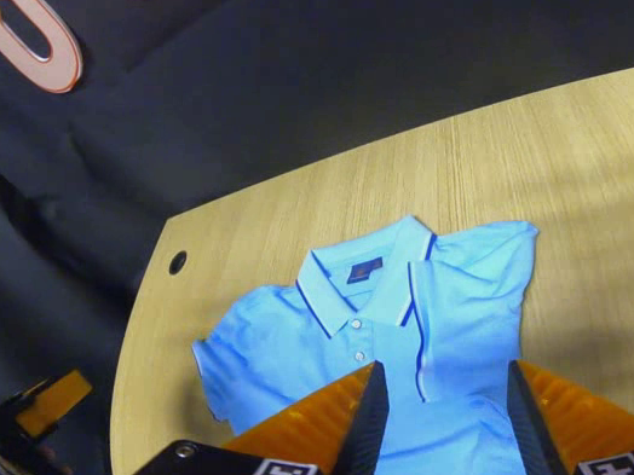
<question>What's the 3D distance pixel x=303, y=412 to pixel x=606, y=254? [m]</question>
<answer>0.274 m.</answer>
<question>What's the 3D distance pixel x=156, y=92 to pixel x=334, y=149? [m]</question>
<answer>0.280 m.</answer>
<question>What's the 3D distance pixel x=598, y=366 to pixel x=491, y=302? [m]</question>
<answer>0.105 m.</answer>
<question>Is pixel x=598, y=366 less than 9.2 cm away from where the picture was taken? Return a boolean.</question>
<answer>False</answer>
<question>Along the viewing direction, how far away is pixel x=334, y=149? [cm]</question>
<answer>54.7 cm.</answer>
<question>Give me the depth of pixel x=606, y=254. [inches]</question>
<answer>9.7 in.</answer>
